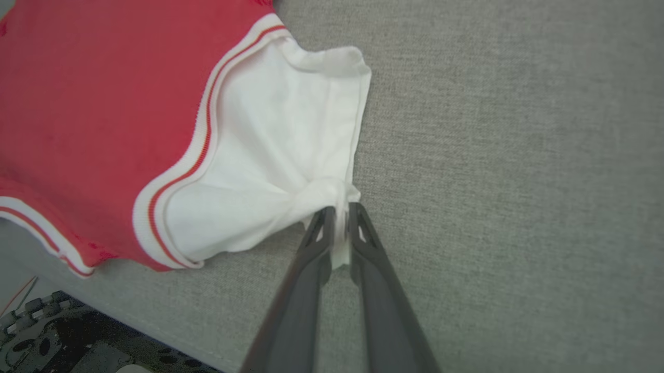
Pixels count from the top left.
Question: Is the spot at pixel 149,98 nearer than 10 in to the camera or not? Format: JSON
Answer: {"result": true}

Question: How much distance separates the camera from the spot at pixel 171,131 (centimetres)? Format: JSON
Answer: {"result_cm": 14.8}

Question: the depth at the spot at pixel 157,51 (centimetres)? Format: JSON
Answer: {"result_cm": 15.8}

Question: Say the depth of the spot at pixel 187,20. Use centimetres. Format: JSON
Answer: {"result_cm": 15.4}

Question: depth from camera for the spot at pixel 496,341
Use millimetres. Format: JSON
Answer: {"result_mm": 113}

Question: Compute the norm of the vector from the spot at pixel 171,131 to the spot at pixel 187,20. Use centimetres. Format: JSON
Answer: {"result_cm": 7.1}

